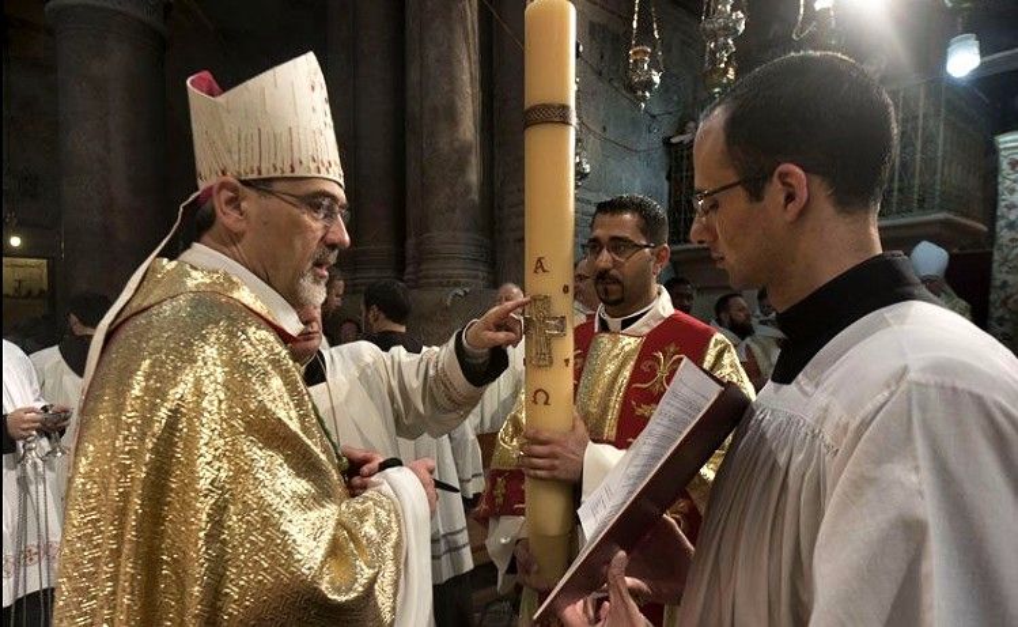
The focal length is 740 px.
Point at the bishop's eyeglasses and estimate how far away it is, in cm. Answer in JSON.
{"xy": [309, 204], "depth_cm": 103.9}
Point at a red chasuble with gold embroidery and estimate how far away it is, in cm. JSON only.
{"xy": [621, 401], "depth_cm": 149.4}
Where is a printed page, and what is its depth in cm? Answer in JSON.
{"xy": [650, 445], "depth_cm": 83.9}
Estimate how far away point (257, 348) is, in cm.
87.8
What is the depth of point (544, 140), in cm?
98.2
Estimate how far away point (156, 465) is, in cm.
79.0
